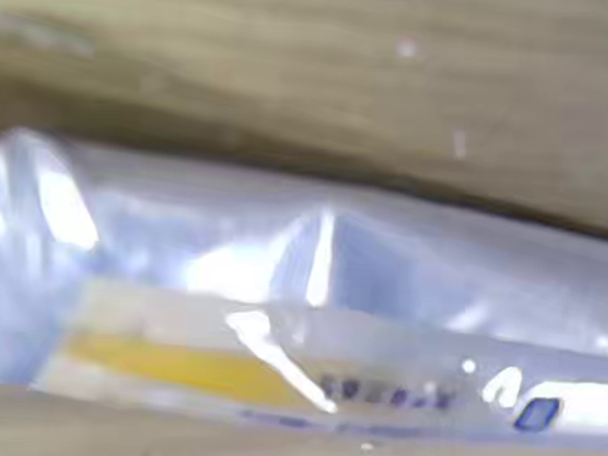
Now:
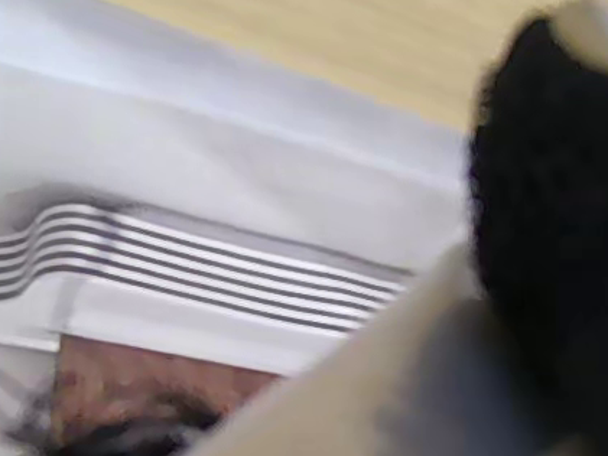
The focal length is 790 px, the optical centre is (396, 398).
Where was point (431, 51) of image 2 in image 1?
out of view
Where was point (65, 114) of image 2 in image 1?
out of view
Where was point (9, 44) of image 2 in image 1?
out of view
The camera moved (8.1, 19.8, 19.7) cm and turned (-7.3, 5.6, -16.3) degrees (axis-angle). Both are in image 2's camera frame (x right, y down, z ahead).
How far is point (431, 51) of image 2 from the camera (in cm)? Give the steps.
Same point in image 1: out of view, so can't triangulate
Depth by eye ≈ 34.0 cm
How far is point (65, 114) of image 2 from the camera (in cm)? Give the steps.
Same point in image 1: out of view, so can't triangulate
Depth by eye ≈ 35.4 cm
